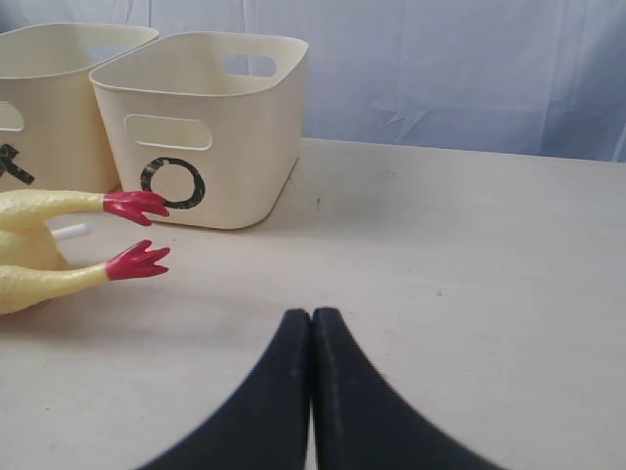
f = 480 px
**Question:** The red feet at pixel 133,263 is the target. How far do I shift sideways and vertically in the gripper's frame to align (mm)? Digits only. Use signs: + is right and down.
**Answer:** [-119, 76]

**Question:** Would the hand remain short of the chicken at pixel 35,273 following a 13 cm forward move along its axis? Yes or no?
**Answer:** yes

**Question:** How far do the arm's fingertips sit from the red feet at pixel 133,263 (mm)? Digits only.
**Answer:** 245

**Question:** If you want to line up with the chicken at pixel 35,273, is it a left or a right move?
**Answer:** left

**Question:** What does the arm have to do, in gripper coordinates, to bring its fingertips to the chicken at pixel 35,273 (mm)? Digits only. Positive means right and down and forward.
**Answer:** [-191, 86, 206]

